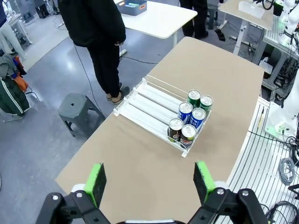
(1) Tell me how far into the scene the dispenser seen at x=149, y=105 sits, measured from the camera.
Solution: 79.0 cm from the camera.
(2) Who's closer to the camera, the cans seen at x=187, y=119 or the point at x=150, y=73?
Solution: Closer: the cans seen at x=187, y=119
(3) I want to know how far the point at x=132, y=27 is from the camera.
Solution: The point at x=132, y=27 sits about 121.5 cm away.
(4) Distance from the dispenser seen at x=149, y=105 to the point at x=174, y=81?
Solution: About 19.5 cm.
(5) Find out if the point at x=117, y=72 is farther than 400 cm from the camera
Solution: Nope
